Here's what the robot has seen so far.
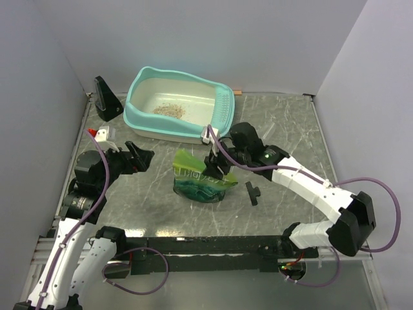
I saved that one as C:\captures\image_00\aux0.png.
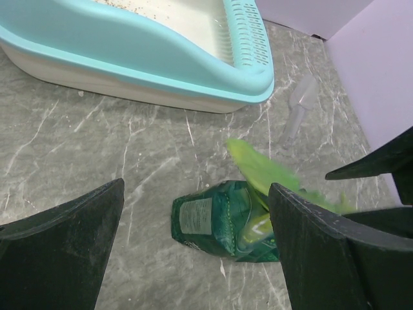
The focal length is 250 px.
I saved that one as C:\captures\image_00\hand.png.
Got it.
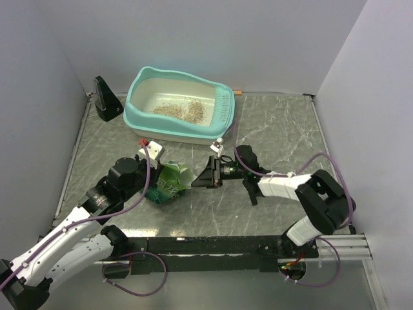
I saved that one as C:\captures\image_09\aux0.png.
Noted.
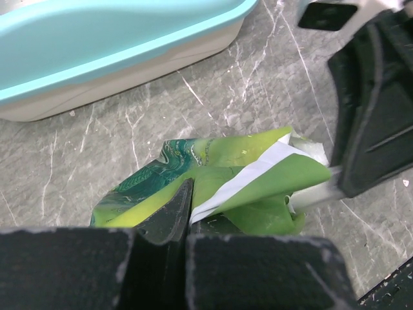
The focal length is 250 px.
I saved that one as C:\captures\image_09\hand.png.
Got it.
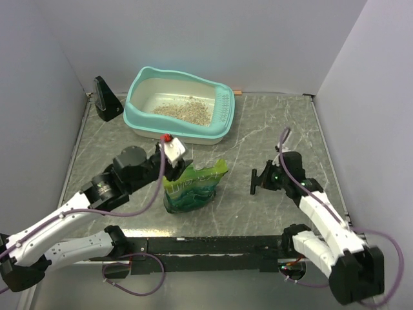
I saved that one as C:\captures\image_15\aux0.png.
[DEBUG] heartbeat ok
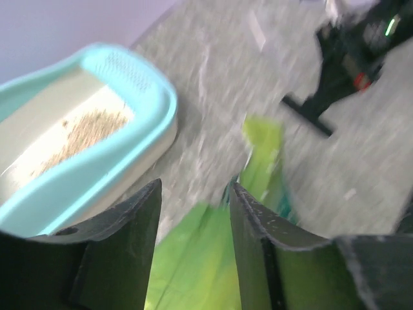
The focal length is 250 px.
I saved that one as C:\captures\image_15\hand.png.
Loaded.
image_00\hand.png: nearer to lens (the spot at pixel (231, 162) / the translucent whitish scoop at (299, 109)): the spot at pixel (231, 162)
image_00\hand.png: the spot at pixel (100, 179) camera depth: 37 cm
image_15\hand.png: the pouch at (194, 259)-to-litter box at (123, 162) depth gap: 18 cm
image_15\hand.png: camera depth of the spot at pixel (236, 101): 54 cm
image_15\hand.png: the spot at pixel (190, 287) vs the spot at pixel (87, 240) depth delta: 16 cm
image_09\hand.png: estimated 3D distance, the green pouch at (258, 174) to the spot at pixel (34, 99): 34 cm
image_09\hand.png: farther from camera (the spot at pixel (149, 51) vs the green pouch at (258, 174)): the spot at pixel (149, 51)
